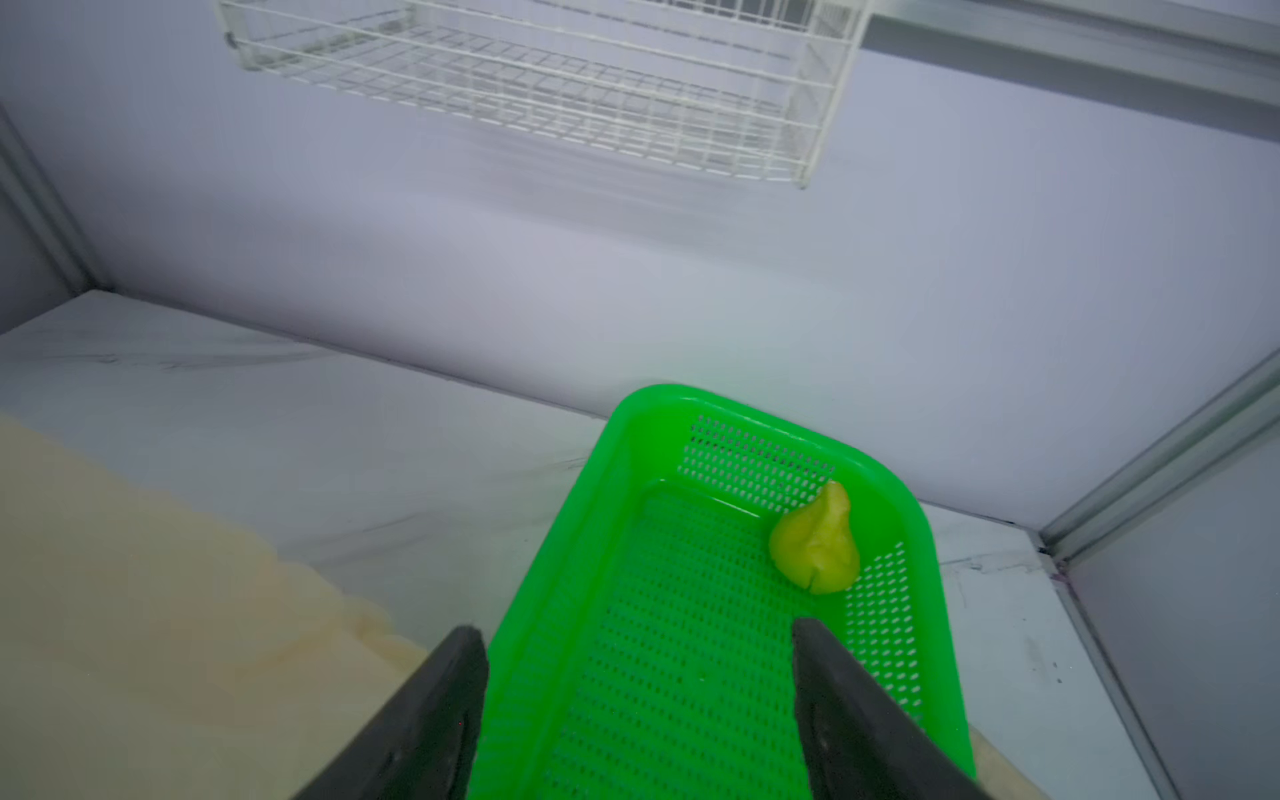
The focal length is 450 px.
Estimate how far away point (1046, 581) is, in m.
0.456
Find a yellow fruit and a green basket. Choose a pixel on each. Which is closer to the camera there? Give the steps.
Yellow fruit: at (811, 543), depth ≈ 37.0 cm
Green basket: at (642, 695), depth ≈ 32.3 cm
Comparison: 32.3 < 37.0
Closer to the camera: green basket
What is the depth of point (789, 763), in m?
0.309
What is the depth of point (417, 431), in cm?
45.9
